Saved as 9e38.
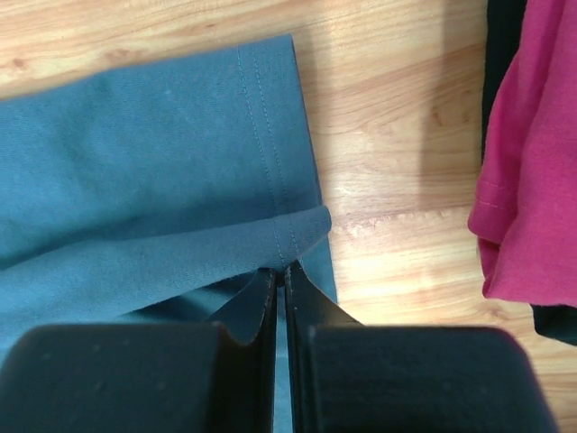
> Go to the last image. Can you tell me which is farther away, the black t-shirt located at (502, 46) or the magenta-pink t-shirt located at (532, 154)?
black t-shirt
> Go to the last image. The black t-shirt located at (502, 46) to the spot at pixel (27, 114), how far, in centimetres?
20.1
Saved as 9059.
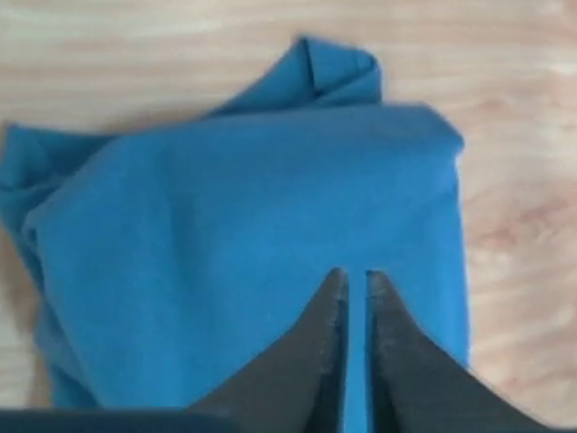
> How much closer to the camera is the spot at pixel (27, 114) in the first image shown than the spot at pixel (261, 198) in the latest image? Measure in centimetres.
16.5
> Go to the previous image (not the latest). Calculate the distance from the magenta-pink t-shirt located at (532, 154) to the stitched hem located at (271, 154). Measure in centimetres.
9.5
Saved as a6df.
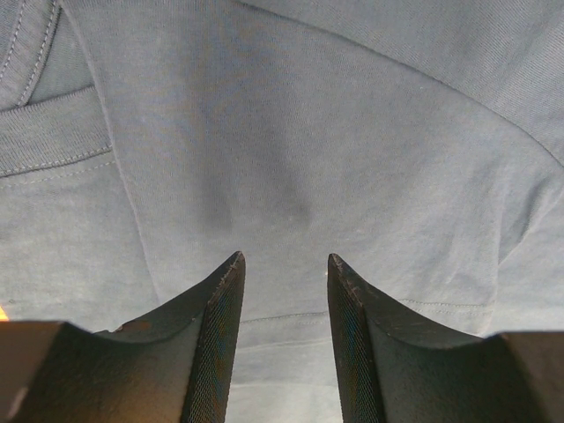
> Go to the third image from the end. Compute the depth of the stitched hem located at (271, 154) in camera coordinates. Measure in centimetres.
15.4
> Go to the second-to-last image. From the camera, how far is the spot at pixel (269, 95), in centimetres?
36.6
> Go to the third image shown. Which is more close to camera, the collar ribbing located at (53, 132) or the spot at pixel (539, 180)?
collar ribbing located at (53, 132)
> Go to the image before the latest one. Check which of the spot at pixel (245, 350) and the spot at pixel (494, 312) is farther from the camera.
spot at pixel (494, 312)
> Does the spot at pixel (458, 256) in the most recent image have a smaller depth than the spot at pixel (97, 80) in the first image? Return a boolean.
false
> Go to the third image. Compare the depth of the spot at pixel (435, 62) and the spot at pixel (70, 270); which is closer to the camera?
spot at pixel (435, 62)
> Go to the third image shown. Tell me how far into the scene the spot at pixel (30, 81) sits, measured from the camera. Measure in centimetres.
12.2
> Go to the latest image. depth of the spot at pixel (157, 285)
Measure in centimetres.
18.0
